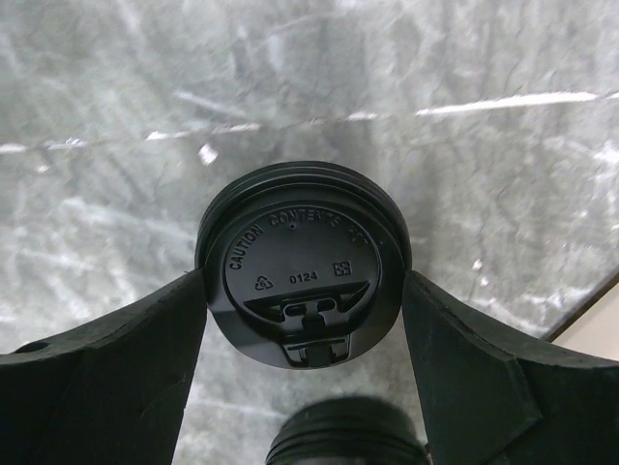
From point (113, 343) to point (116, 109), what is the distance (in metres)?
0.085

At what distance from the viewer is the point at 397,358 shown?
195 millimetres

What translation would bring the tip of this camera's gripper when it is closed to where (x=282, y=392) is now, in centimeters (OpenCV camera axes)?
(-1.3, 6.9, 5.5)

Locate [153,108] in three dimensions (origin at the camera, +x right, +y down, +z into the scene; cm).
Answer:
(-5.6, -4.1, 12.9)

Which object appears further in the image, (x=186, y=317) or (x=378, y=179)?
(x=378, y=179)

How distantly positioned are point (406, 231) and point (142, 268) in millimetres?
111

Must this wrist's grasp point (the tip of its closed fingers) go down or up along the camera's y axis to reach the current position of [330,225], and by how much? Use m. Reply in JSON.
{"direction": "up", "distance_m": 0.020}

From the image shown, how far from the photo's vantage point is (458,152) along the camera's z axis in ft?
0.463

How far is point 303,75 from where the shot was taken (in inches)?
4.95

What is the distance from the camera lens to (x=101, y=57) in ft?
0.397

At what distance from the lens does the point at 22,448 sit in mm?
60

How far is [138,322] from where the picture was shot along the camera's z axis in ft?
0.303

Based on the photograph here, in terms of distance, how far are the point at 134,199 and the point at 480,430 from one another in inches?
5.31

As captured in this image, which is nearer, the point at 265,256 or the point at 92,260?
the point at 265,256

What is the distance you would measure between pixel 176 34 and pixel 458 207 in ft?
0.390

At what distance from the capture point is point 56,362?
0.207 feet

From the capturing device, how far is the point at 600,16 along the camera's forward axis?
12.0cm

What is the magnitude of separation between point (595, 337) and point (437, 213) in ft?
0.313

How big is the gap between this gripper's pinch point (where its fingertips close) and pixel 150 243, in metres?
0.065

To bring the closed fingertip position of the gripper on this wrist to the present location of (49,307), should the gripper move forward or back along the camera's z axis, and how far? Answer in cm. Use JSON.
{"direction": "forward", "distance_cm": 2.1}

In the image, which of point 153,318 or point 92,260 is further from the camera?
point 92,260

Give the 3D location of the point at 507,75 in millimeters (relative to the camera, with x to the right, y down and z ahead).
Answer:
(65, -53, 128)

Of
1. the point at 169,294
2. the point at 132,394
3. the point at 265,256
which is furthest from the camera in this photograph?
the point at 265,256

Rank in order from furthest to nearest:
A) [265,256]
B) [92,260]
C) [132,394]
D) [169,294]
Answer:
[92,260] > [265,256] > [169,294] > [132,394]

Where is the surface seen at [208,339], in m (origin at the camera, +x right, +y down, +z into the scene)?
(-0.052, 0.053, 0.184)

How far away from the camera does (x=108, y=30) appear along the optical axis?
0.117m
